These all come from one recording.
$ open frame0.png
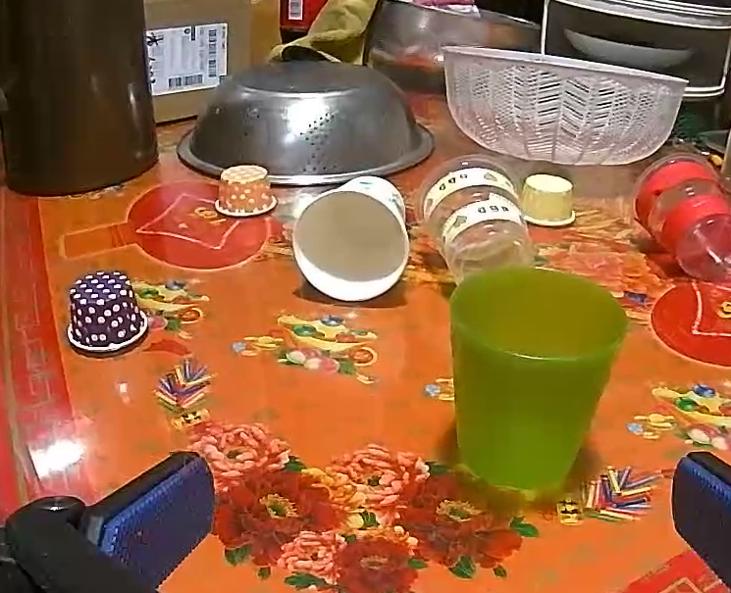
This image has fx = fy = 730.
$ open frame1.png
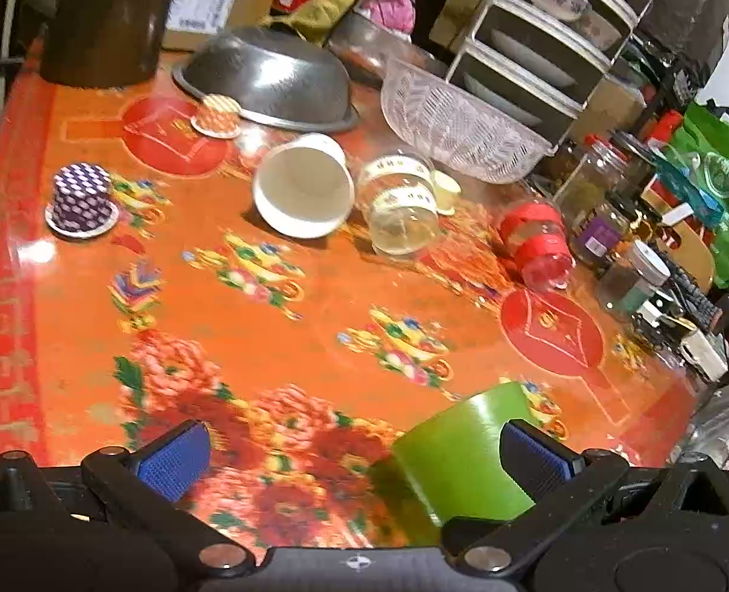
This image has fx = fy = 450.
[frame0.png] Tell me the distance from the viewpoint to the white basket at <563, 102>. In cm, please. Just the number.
57.5
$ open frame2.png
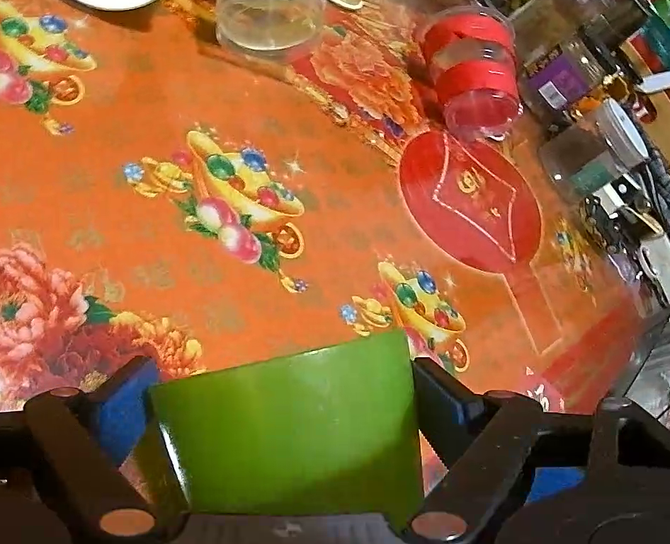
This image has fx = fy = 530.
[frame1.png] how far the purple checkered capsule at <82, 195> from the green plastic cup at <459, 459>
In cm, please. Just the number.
25.1
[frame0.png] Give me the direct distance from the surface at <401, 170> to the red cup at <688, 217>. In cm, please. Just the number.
27.8
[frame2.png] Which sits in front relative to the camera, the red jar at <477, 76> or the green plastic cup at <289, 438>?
green plastic cup
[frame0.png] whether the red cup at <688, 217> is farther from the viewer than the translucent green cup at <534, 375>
Yes.
